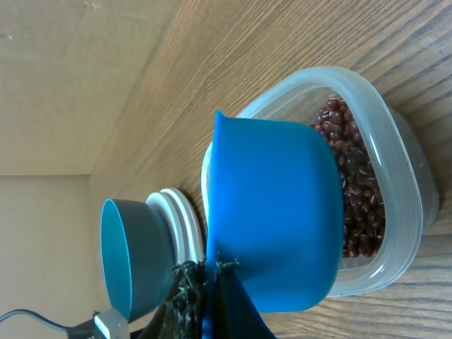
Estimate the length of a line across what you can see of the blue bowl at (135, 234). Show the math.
Physical size ≈ 14.0 cm
Edge pixels: (134, 201), (141, 316)
Apparent size = √((141 - 134)² + (316 - 201)²) = 115 px
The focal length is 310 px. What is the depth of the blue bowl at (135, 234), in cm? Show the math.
Distance = focal length × physical size / apparent size = 310 × 14.0 / 115 = 37.7 cm
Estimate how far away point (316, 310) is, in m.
0.252
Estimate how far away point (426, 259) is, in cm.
18.1
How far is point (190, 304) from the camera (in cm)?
6.7
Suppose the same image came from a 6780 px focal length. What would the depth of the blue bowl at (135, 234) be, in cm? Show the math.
Distance = focal length × physical size / apparent size = 6780 × 14.0 / 115 = 825.4 cm
